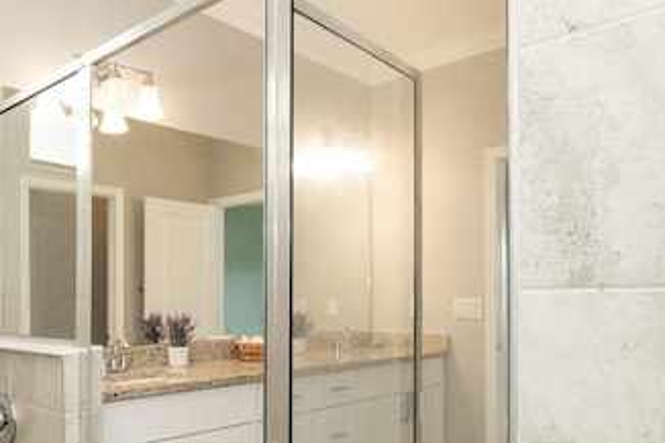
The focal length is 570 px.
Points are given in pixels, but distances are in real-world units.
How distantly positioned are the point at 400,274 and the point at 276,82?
0.48 m

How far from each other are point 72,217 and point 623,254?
1.48 meters

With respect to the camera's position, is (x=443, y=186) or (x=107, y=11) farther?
(x=107, y=11)

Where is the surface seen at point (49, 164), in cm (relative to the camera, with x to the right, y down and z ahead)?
(-92, -19, 176)

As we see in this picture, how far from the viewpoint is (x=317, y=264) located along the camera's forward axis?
48.2 inches

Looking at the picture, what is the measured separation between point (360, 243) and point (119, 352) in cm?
157

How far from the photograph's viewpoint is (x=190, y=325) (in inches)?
105

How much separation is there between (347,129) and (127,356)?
67.0 inches

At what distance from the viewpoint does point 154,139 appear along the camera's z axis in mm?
2738

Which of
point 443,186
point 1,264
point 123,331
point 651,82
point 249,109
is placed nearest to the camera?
point 651,82

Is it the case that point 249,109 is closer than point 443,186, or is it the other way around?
point 443,186

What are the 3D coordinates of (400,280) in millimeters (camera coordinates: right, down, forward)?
(142, 136, 1299)

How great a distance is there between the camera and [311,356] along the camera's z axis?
117 cm

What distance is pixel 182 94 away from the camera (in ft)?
9.64

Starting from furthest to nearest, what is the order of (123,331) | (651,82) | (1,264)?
1. (123,331)
2. (1,264)
3. (651,82)

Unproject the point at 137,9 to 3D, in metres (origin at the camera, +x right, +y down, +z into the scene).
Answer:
(-1.00, -1.07, 2.94)

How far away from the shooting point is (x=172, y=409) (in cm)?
201

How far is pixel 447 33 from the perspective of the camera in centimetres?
111

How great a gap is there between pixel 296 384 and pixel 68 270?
0.93 meters

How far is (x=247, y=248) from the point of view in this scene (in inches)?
102

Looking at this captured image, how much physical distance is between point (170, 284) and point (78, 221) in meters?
1.01

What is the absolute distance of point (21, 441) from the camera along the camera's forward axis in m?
1.54

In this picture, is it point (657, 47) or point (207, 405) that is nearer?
point (657, 47)
